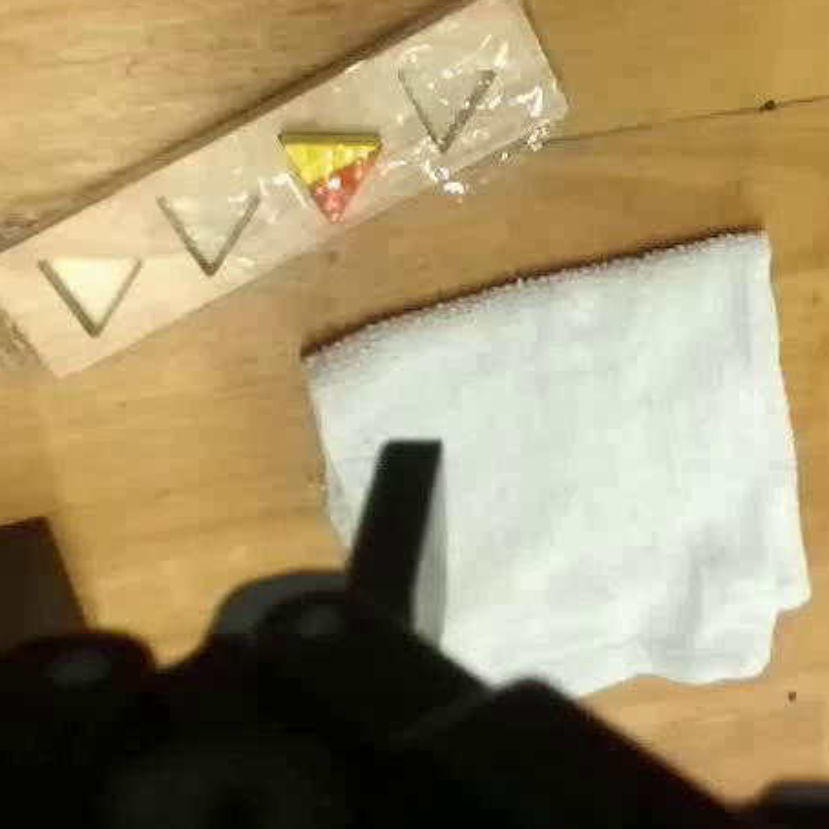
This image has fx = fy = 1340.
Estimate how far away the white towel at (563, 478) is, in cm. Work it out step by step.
Physical span: about 20.4 cm
Endpoints: (330, 509), (793, 449)
Span in the image = sqrt((793 - 330)^2 + (509 - 449)^2) = 467 px
Distance = focal length * physical span / span in the image = 1340 * 20.4 / 467 = 58.5 cm
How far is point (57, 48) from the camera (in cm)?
46.2
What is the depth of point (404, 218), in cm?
51.7
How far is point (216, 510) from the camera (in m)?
0.550
